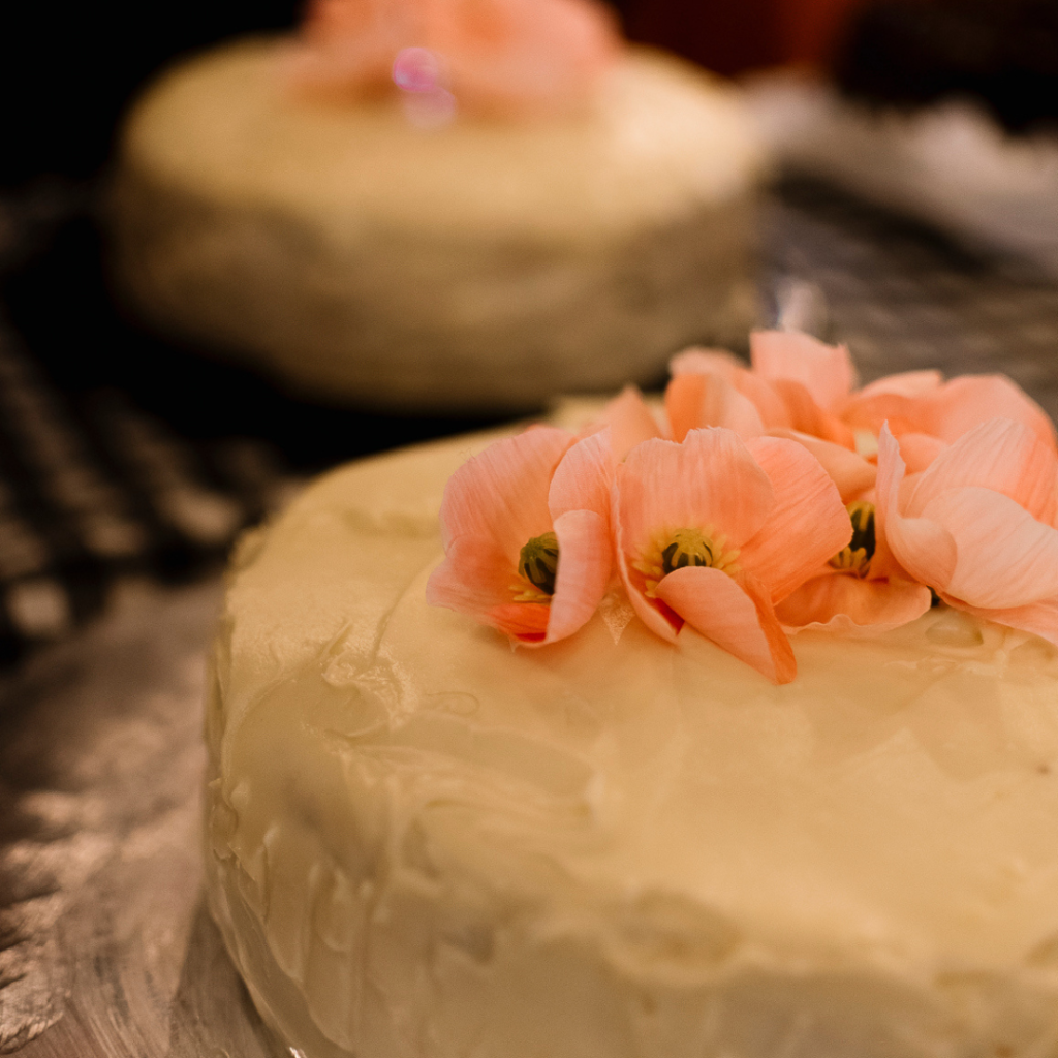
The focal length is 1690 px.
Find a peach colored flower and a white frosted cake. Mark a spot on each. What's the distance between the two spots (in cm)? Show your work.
Peach colored flower: at (723, 537), depth ≈ 35.7 cm
White frosted cake: at (439, 227), depth ≈ 66.5 cm
Difference in the image plane ≈ 14.2 cm
Depth difference = 66.5 - 35.7 = 30.8 cm
Distance = √(difference in the image plane² + depth difference²) = √(14.2² + 30.8²) = 33.9 cm
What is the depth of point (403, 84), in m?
0.728
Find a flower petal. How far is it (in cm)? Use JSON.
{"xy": [494, 526], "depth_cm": 35.8}
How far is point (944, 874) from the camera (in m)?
0.327
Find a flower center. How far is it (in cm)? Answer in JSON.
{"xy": [685, 555], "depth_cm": 35.3}
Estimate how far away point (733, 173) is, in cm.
75.3
